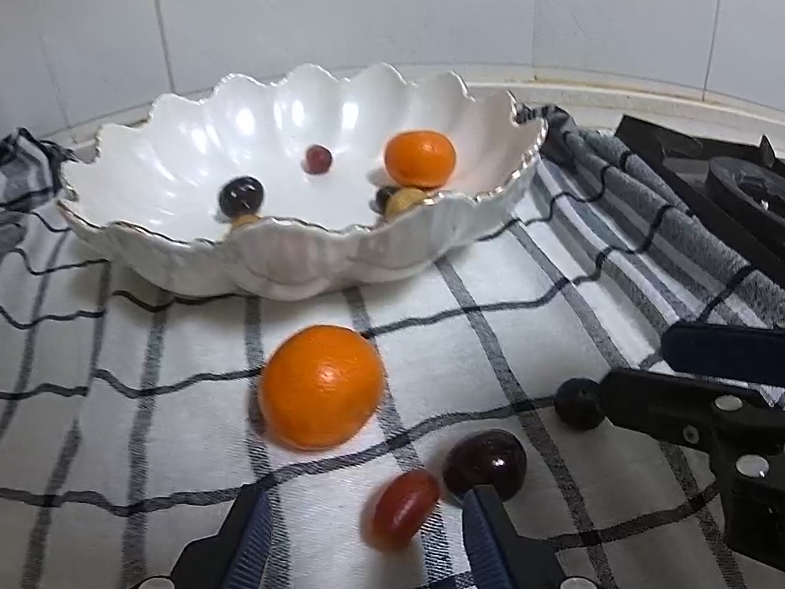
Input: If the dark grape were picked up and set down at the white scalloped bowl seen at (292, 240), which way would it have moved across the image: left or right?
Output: left
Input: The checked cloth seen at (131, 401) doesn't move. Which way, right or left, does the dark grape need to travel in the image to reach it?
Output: left
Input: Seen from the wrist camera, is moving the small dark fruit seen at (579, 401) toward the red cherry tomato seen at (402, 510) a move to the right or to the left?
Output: left
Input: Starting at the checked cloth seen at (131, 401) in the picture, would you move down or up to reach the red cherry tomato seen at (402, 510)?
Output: down
